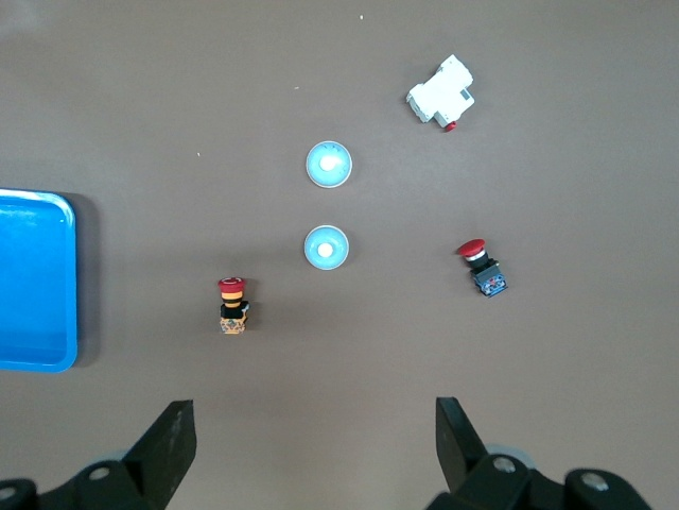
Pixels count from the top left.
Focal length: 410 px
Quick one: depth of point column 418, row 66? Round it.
56 cm
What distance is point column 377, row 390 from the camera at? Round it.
63 cm
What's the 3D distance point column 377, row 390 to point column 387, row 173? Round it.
33 cm
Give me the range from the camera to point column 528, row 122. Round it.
57 cm
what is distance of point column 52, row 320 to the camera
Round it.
62 cm
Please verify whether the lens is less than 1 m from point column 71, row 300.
yes
